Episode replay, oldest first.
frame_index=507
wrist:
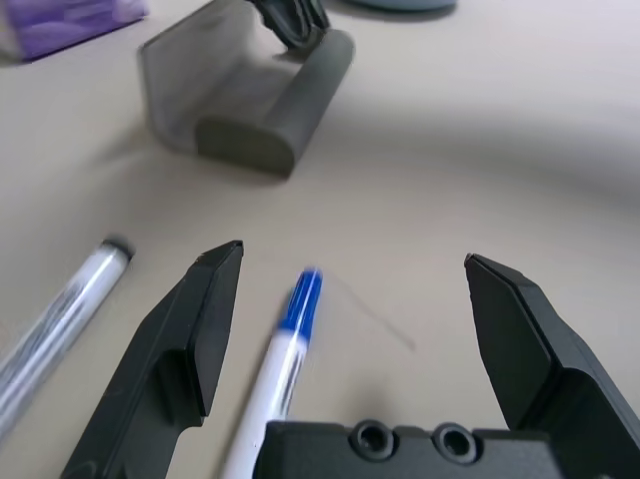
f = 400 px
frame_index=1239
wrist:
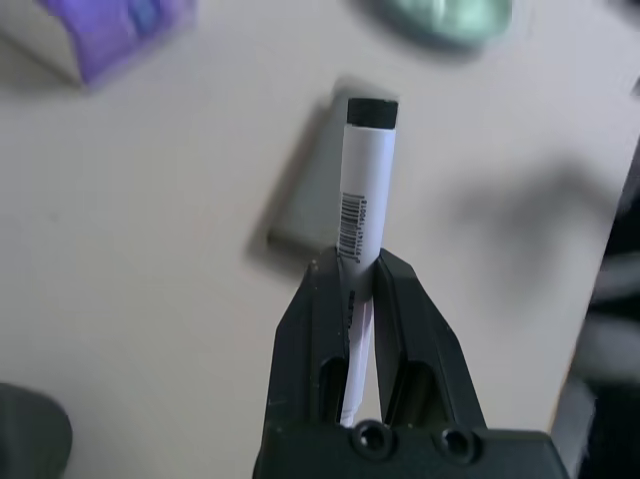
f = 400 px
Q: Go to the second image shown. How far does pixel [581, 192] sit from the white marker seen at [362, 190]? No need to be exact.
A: 397 mm
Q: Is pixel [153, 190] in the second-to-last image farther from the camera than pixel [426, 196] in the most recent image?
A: nope
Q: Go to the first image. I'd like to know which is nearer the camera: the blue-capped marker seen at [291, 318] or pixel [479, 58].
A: the blue-capped marker seen at [291, 318]
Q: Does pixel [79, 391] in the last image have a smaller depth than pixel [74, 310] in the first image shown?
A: nope
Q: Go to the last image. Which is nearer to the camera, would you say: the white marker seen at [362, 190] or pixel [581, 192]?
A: the white marker seen at [362, 190]
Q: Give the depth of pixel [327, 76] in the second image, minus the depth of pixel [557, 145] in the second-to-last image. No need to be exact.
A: 101 mm
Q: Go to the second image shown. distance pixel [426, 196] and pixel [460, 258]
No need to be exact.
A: 62 mm
